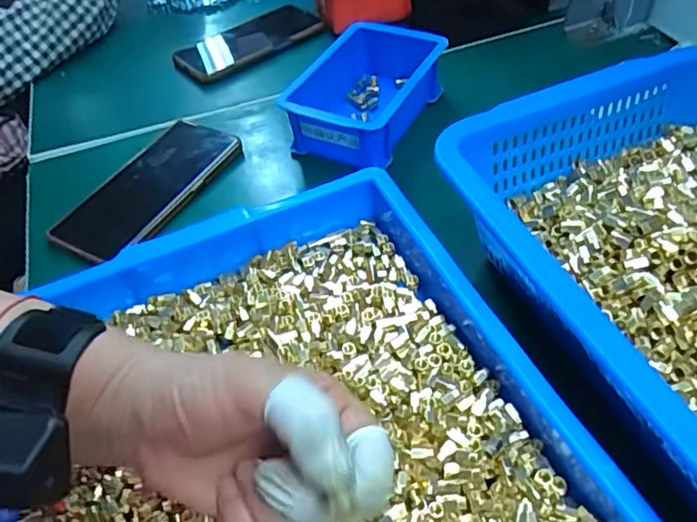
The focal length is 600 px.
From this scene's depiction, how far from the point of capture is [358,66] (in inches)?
21.70

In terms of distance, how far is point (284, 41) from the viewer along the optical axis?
0.65m

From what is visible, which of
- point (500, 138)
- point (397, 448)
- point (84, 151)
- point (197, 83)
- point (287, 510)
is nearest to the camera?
point (287, 510)

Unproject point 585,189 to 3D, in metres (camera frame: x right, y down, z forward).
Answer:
(0.150, -0.045, 0.377)

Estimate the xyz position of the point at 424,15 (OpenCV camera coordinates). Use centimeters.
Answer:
(8.3, -26.9, 65.3)

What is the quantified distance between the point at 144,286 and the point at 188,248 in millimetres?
41

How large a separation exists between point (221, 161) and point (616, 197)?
315 mm

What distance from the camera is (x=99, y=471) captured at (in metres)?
0.32

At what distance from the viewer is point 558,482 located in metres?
0.30

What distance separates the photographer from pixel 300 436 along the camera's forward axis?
0.670 feet

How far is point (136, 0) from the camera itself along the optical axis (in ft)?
2.45

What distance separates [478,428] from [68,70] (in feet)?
1.99

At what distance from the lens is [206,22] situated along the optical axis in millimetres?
718

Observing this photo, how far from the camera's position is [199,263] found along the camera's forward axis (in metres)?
0.41

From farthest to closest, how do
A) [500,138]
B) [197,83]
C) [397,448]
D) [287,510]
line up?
[197,83], [500,138], [397,448], [287,510]

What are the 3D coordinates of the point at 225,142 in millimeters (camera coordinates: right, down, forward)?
(-109, -105, 532)

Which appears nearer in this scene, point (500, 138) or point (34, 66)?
point (500, 138)

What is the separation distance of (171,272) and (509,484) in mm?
251

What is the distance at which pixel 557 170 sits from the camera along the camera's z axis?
415mm

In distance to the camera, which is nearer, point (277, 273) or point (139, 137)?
point (277, 273)

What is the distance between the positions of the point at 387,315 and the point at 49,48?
20.69 inches

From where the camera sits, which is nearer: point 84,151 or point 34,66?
point 84,151

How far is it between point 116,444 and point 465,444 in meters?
0.17
